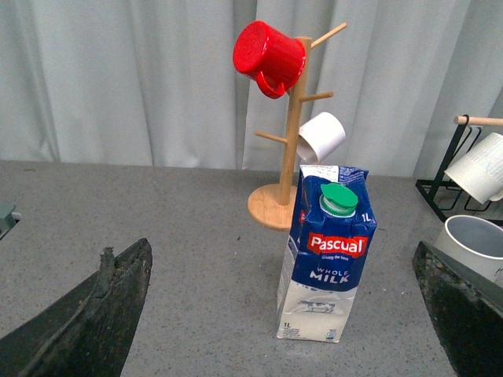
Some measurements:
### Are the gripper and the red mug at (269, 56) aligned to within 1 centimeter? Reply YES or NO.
NO

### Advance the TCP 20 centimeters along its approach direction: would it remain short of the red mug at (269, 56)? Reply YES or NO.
YES

